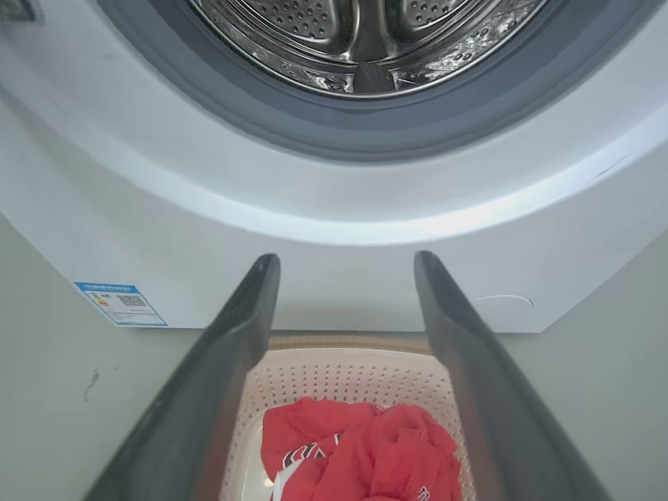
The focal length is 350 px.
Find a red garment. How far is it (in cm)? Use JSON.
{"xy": [374, 451], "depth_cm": 32.2}
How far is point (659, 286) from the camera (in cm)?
61.1
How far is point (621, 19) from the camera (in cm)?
19.3
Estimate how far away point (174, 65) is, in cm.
21.6
